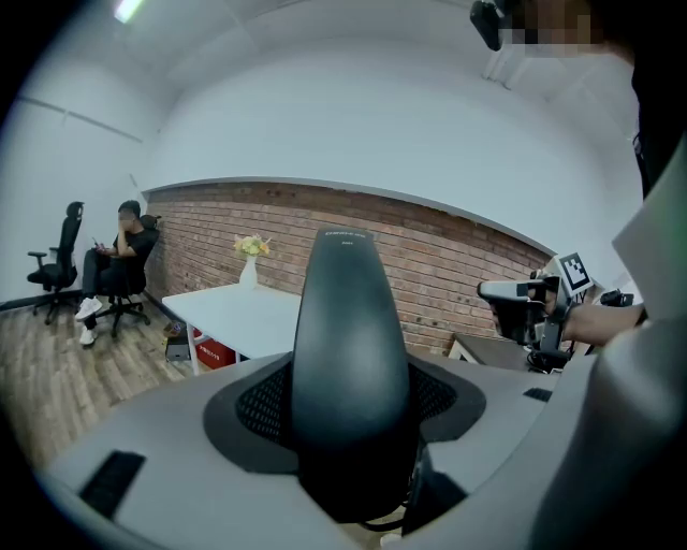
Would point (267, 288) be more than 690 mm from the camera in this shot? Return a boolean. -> True
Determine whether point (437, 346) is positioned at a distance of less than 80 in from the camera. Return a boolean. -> True
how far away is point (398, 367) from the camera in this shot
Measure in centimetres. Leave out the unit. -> 7.9
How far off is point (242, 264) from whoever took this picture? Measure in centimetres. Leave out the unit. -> 102.4
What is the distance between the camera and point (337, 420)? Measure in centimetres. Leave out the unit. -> 6.2
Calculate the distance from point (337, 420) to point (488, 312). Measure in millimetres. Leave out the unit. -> 1211
